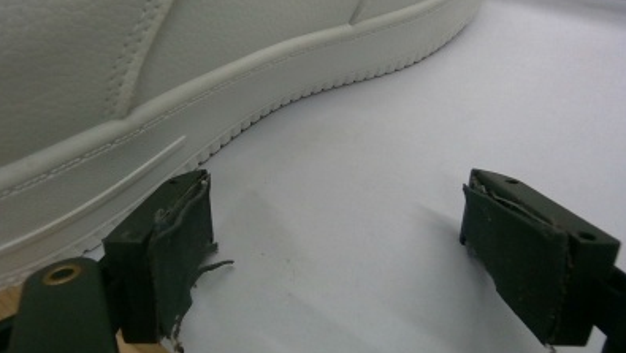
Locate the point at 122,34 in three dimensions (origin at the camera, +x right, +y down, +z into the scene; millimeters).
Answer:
(-40, -30, 72)

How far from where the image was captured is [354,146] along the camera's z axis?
5.05 inches

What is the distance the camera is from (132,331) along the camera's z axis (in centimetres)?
6.2

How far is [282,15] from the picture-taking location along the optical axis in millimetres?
101

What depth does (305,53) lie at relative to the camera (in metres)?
0.12

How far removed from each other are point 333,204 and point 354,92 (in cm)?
5.7

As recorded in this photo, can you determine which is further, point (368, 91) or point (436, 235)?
point (368, 91)

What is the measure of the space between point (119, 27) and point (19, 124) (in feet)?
0.10

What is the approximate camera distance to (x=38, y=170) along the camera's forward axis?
0.08m

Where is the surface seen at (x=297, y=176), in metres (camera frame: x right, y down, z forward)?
(-0.006, 0.000, 0.120)

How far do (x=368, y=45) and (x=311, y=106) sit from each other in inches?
1.28

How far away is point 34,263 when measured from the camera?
8.6 centimetres

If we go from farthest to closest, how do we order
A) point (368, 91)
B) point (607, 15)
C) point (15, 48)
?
point (607, 15)
point (368, 91)
point (15, 48)

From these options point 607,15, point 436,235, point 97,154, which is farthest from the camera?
point 607,15

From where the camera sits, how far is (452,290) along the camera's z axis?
0.10 meters

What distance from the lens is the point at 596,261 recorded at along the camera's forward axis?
0.06 meters

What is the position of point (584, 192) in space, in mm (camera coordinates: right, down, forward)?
(91, 5, 117)

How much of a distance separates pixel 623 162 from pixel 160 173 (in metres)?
0.16

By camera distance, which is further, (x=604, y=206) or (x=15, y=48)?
(x=604, y=206)

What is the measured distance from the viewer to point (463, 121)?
13.7cm

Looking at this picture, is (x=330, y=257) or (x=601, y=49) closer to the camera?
(x=330, y=257)

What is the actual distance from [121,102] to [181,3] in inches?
1.08

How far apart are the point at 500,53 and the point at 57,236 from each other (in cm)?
19.0
